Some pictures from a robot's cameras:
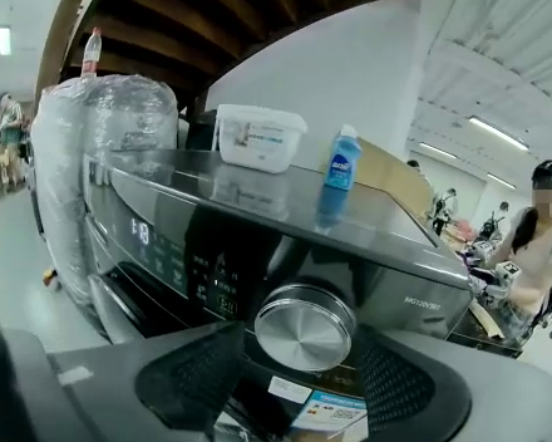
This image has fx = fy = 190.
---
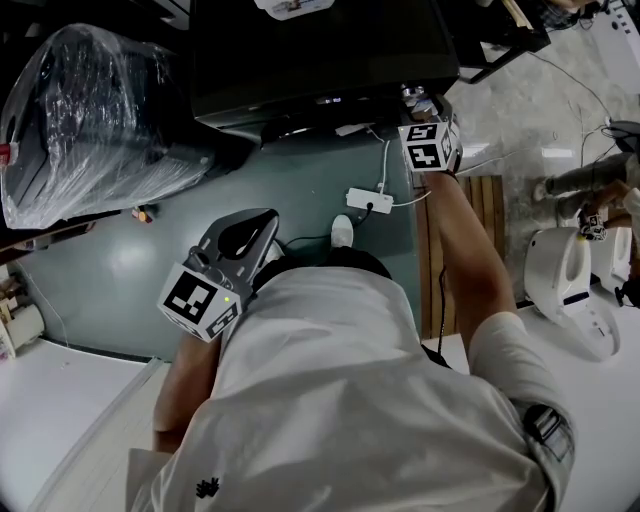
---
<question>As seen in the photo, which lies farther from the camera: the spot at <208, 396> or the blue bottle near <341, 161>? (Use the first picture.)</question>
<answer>The blue bottle near <341, 161></answer>
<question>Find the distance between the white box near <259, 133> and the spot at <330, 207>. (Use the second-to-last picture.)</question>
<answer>0.231 metres</answer>
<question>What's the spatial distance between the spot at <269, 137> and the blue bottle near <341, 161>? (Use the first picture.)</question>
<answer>0.133 metres</answer>
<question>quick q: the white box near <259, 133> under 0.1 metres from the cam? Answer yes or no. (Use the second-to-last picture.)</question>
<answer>No</answer>
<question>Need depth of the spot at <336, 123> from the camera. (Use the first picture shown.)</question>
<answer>1.339 metres</answer>
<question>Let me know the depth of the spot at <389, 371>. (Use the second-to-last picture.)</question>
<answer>0.054 metres</answer>
